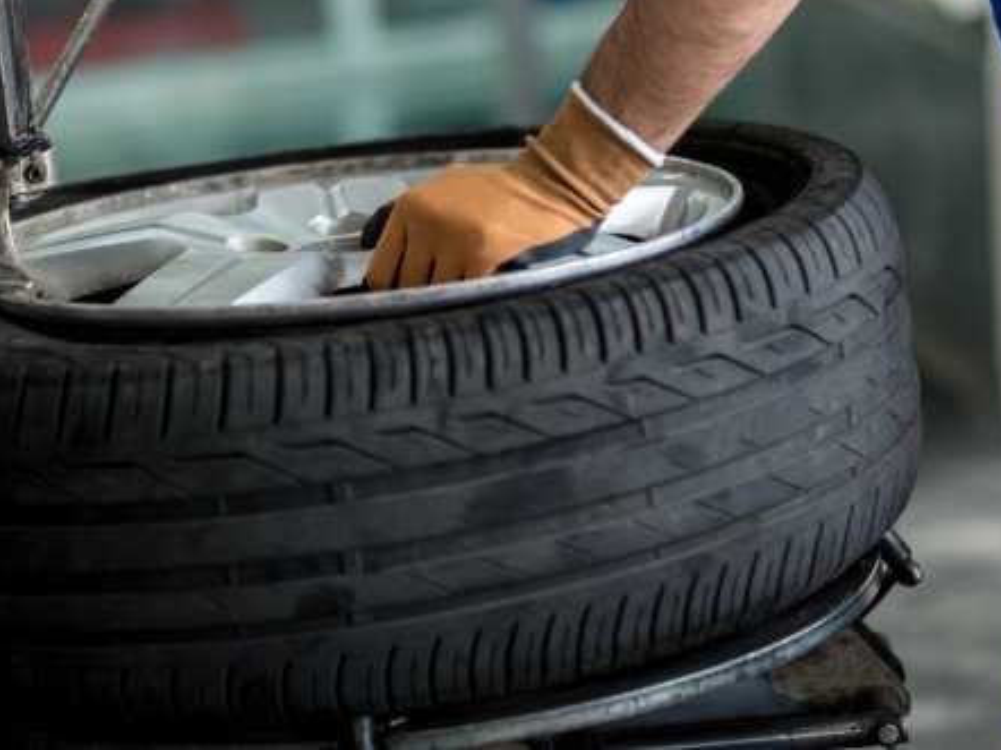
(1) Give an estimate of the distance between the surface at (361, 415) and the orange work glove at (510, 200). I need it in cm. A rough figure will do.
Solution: ~24 centimetres
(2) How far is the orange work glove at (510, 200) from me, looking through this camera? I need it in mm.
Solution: ~1956 millimetres
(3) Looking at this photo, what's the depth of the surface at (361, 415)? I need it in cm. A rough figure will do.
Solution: ~175 centimetres
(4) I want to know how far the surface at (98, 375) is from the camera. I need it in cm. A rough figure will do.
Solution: ~177 centimetres
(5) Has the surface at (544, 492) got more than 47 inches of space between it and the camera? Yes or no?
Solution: yes
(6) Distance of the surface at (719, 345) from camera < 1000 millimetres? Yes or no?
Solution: no
